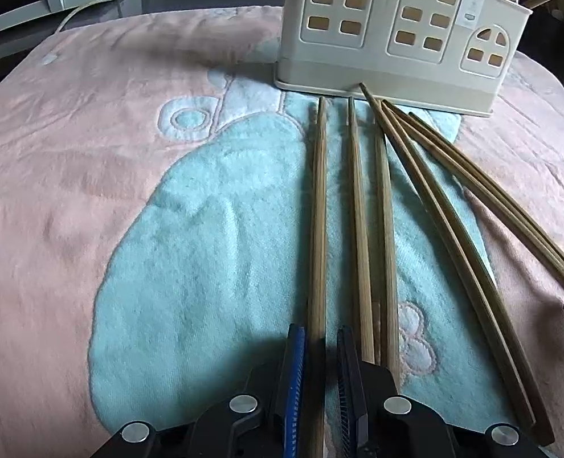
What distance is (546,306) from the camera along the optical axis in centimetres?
14.1

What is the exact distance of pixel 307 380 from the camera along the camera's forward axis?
11.7 cm

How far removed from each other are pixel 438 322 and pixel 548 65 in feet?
2.59

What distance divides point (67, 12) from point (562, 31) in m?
1.20

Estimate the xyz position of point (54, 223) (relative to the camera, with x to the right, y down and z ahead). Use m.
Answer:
(-0.117, -0.005, 0.153)

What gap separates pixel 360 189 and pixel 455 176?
70 mm

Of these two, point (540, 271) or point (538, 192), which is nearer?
point (540, 271)

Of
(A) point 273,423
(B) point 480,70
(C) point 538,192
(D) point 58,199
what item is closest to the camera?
(A) point 273,423

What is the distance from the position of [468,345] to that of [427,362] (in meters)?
0.02

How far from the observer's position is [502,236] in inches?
6.68

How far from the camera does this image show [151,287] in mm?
136

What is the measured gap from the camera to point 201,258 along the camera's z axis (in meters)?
0.15

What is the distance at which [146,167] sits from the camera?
182 mm

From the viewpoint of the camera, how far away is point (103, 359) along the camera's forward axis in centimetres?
11.4

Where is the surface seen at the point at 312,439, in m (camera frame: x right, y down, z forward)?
(0.009, 0.071, 0.103)

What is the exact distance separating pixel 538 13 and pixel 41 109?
1175 millimetres

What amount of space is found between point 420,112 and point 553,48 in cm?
86.4

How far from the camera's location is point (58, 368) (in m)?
0.11

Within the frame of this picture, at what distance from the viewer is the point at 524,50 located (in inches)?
23.41

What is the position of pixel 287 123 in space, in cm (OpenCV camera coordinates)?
(0.3, -6.8, 21.9)

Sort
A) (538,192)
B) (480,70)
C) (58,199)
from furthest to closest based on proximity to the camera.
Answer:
(480,70) > (538,192) > (58,199)

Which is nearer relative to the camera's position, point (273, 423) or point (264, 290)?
point (273, 423)

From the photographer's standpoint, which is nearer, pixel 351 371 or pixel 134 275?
pixel 351 371
